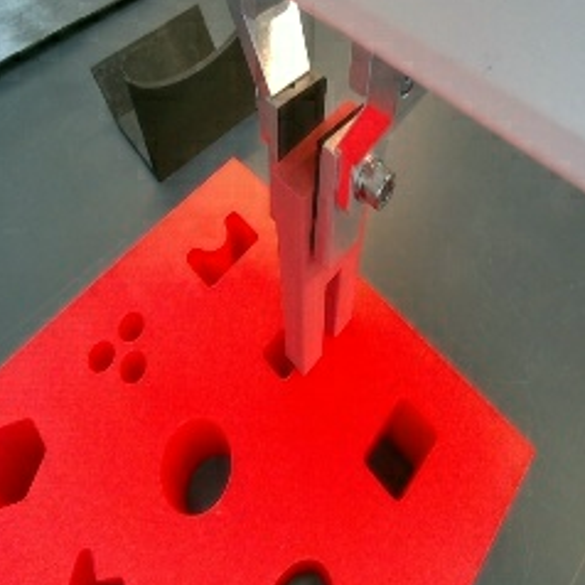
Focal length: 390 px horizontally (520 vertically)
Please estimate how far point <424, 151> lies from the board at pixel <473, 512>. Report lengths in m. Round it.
roughly 0.25 m

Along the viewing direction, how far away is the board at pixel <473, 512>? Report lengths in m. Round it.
roughly 0.18 m

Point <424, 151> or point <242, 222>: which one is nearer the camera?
point <242, 222>

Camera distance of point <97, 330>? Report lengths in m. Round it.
roughly 0.22 m

